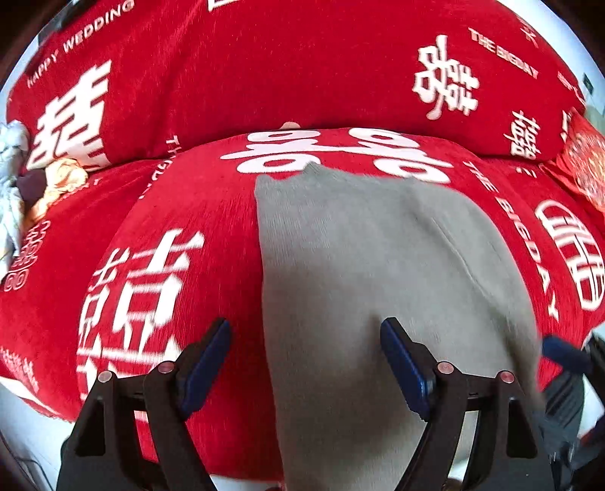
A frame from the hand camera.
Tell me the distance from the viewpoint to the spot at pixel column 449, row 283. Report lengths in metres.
Around 0.143m
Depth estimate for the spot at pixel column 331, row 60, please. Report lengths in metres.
Around 0.303m
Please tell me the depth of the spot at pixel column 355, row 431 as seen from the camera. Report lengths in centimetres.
Around 9.3cm
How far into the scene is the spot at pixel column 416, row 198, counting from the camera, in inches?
Around 7.7in
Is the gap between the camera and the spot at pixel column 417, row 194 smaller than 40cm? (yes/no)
Yes
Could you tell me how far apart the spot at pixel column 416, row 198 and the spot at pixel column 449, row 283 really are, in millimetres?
Around 92mm
